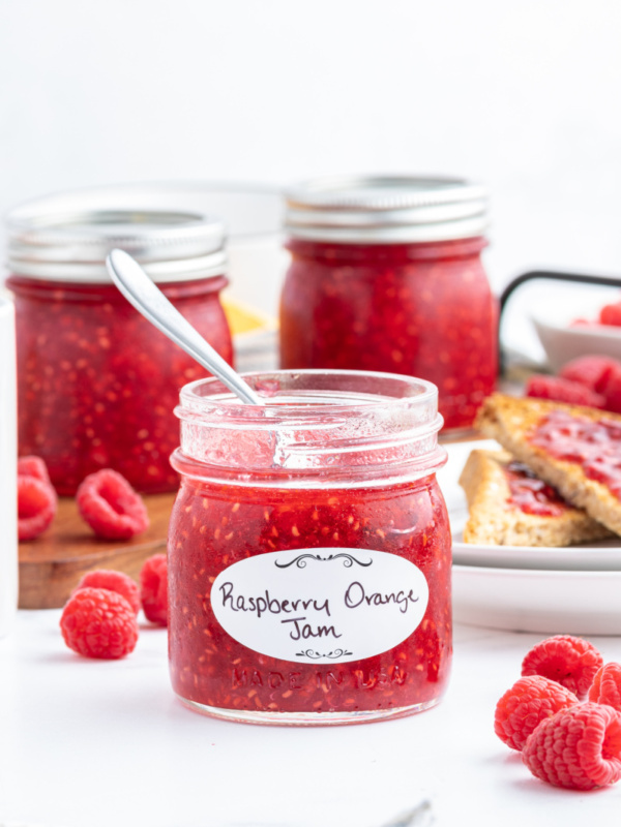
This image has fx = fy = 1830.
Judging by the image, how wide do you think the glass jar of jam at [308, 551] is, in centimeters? 7.0 centimeters
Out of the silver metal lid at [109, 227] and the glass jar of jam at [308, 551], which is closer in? the glass jar of jam
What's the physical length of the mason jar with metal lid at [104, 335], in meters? 0.104 meters
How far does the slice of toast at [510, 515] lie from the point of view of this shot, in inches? 21.5 inches
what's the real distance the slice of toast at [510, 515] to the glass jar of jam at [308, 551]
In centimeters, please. 11.5 centimeters
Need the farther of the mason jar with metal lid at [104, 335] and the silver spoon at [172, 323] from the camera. the mason jar with metal lid
